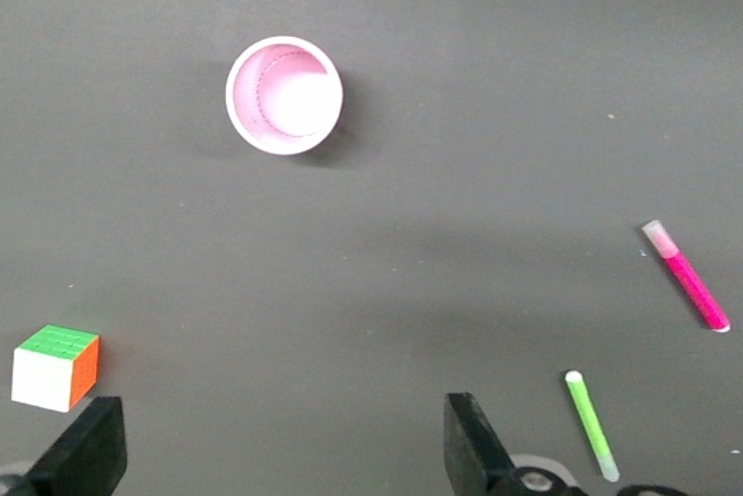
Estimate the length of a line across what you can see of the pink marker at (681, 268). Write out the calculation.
Real size ≈ 13.0 cm
Edge pixels: (649, 221), (724, 331)
Apparent size = √((724 - 649)² + (331 - 221)²) = 133 px
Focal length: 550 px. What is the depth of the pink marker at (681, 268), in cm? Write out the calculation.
Distance = focal length × real size / apparent size = 550 × 13.0 / 133 = 53.8 cm
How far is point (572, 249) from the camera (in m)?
0.527
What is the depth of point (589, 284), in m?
0.533
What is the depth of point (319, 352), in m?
0.574
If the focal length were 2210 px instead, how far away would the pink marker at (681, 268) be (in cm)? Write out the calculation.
Distance = focal length × real size / apparent size = 2210 × 13.0 / 133 = 216.0 cm
